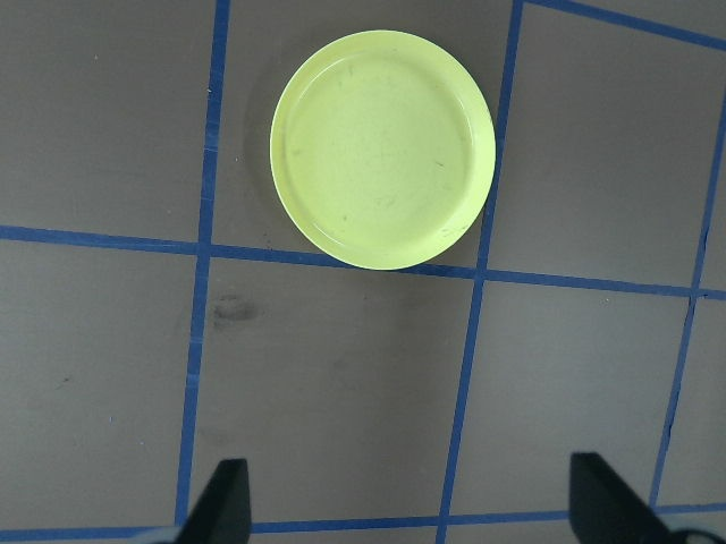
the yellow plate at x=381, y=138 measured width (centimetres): 18
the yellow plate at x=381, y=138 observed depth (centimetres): 43
